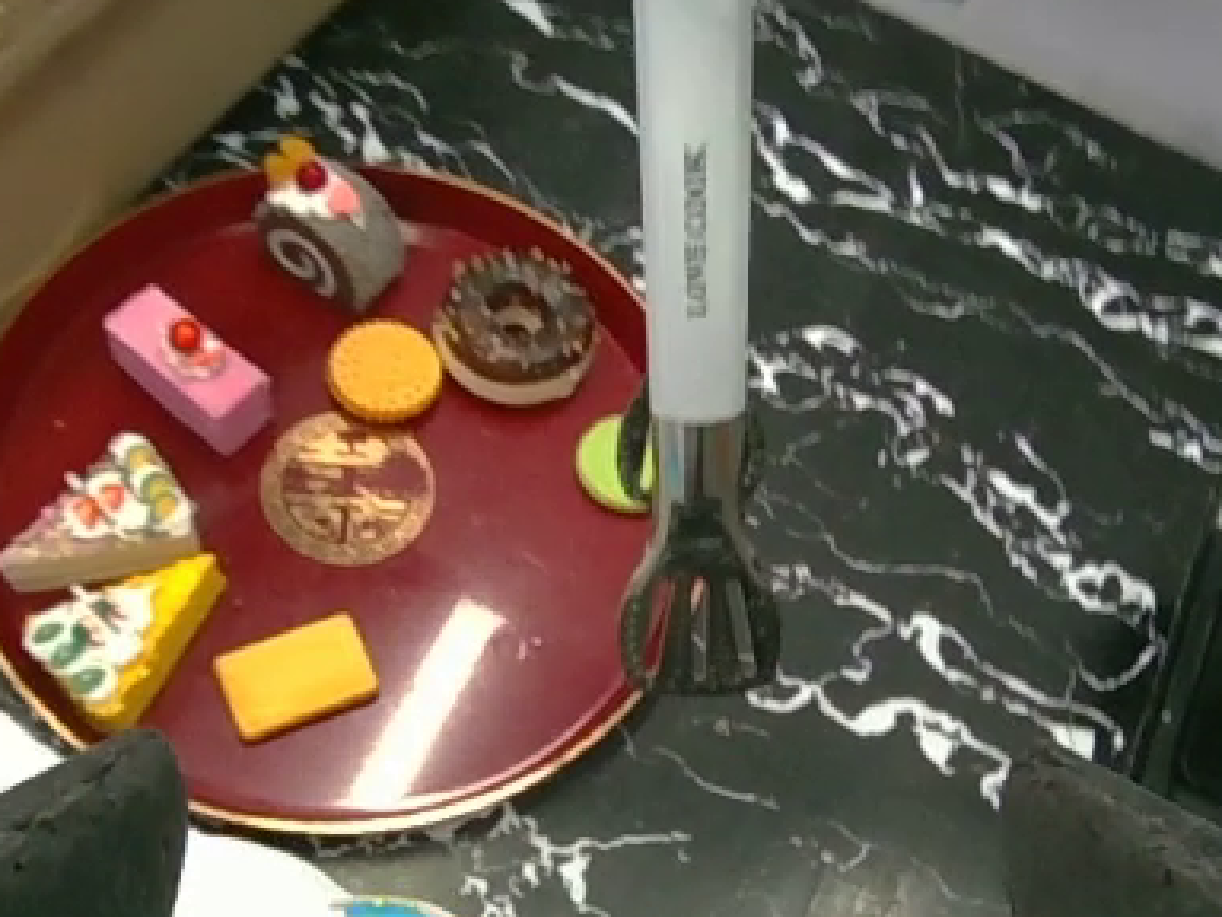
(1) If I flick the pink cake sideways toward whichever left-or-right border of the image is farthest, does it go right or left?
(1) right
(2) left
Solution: (1)
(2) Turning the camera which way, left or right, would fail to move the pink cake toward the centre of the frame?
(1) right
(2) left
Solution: (1)
